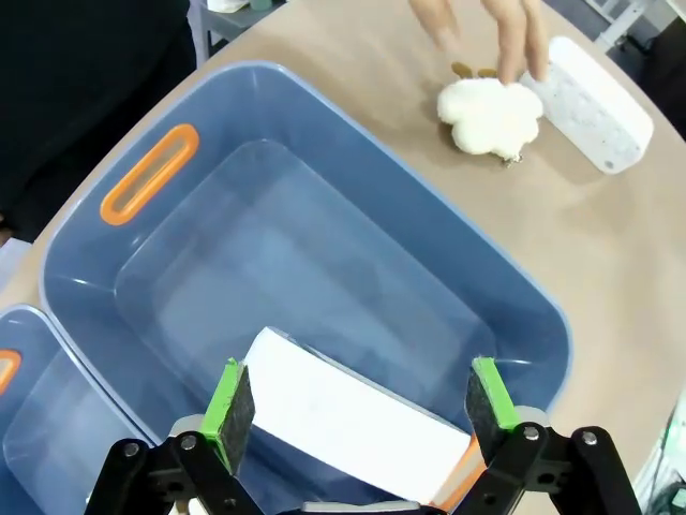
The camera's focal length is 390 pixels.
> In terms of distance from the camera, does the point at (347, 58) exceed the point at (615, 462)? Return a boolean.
true
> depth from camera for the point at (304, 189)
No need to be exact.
29 cm
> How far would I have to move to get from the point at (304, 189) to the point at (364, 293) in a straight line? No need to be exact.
9 cm
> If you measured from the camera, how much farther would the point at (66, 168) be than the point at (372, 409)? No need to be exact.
12 cm
